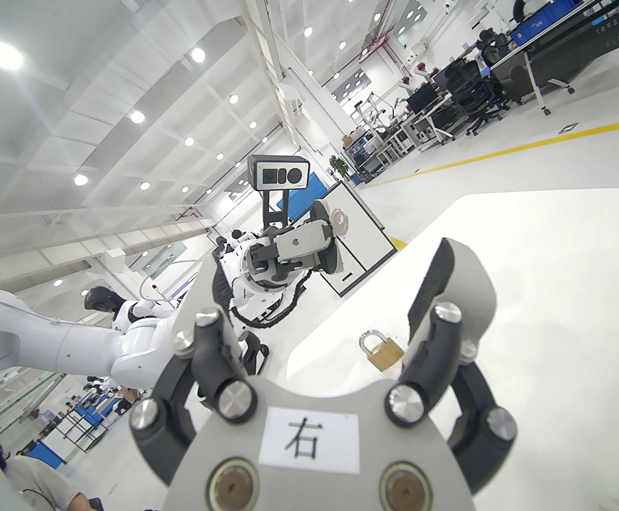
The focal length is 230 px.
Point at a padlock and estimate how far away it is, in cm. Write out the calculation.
Location: (380, 351)
Opposite edges: (368, 359), (389, 337)
Span in pixels = √((389 − 368)² + (359 − 337)²) = 30 px
True span ≈ 4.4 cm
Depth = focal length × true span / span in pixels = 230 × 4.4 / 30 = 33.7 cm
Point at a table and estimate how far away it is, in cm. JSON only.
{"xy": [531, 266], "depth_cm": 27.6}
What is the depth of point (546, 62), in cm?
207.5
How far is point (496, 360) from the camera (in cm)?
22.6
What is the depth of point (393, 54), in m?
5.855
